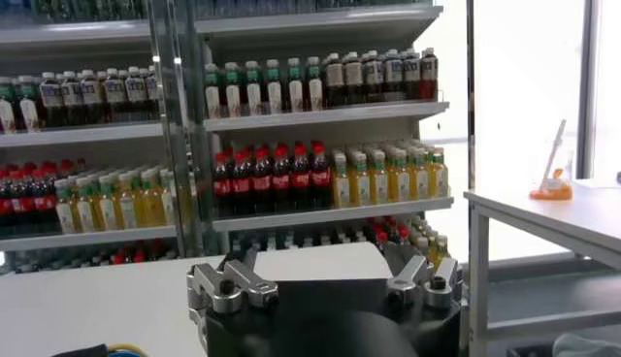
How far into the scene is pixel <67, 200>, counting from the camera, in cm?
roughly 110.5 cm

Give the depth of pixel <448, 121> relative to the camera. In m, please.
roughly 1.518 m

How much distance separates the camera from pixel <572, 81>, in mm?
roughly 1699 mm

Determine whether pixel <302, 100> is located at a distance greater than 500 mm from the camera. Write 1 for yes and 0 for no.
1

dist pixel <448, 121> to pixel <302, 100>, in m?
roughly 0.783 m

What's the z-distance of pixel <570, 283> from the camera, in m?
roughly 1.879 m

